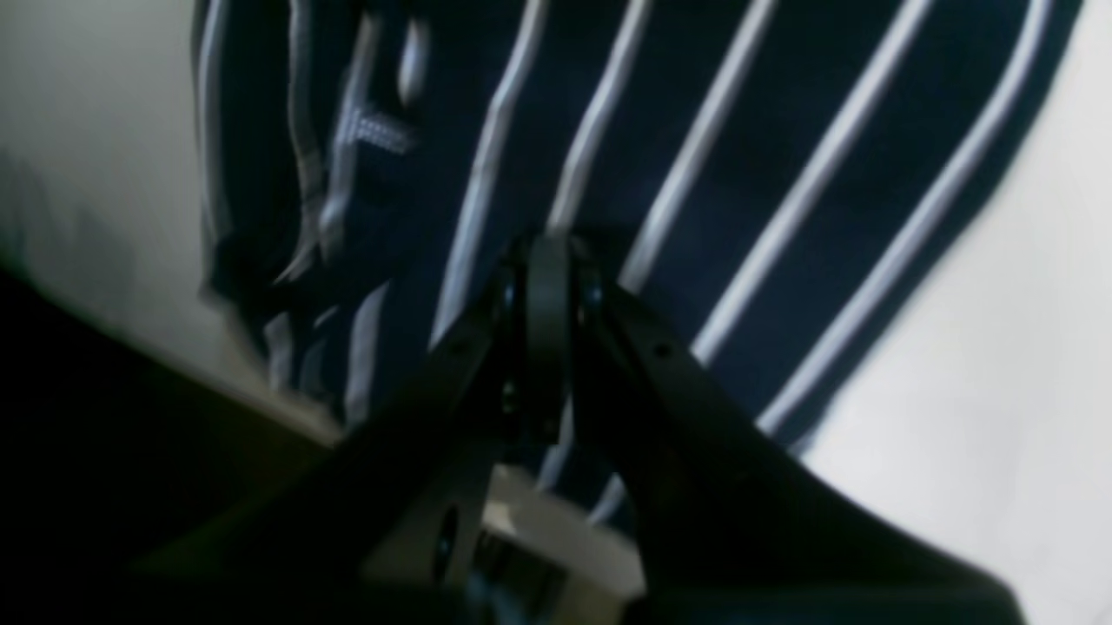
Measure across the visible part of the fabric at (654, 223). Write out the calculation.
Physical size: about 29.3 cm
Edge pixels: (206, 223), (966, 223)
Apparent size = 966 - 206 = 760 px
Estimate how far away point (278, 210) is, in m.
0.200
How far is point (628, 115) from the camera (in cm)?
15.7
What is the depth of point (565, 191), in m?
0.169
